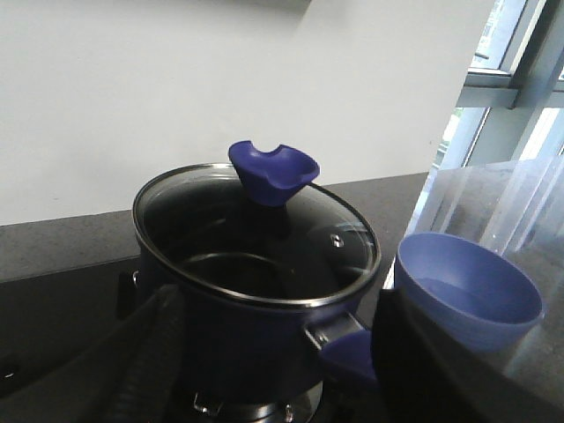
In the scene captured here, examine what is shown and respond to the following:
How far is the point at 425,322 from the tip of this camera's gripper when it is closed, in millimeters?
38

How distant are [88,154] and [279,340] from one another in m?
0.345

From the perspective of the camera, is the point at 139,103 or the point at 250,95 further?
the point at 250,95

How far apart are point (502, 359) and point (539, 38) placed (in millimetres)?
1347

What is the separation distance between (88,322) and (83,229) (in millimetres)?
137

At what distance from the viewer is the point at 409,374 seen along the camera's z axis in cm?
8.9

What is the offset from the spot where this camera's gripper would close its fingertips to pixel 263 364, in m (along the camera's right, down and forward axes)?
(-0.010, 0.064, 0.132)

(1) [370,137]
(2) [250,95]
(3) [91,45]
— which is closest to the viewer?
(3) [91,45]

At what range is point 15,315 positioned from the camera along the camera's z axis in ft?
1.209

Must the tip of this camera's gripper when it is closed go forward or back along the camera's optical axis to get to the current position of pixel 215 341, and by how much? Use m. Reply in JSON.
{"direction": "forward", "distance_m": 0.128}

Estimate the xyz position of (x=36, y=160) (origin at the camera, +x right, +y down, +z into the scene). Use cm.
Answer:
(-25.6, -3.4, 45.6)

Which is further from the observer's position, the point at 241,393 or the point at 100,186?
the point at 100,186

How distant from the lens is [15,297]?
38.4cm

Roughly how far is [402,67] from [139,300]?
0.552 meters

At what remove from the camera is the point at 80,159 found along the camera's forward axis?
1.575 feet

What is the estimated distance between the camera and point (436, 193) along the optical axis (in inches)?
30.19

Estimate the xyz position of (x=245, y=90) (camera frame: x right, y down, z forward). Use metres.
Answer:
(-0.047, -0.131, 0.548)

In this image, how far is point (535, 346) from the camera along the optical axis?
0.471 m

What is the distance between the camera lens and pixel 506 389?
7.1 cm

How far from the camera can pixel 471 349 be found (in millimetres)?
405

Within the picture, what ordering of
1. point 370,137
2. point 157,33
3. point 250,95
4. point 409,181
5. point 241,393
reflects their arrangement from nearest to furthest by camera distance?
point 241,393
point 157,33
point 250,95
point 370,137
point 409,181

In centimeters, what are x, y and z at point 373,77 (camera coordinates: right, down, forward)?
(13.7, -17.5, 65.8)

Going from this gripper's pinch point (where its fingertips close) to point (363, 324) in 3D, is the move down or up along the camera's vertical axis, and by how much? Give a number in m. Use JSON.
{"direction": "down", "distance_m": 0.042}

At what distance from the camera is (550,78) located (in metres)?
1.452

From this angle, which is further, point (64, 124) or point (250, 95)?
point (250, 95)

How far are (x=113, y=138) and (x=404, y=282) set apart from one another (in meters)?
0.348

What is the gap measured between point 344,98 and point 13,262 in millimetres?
464
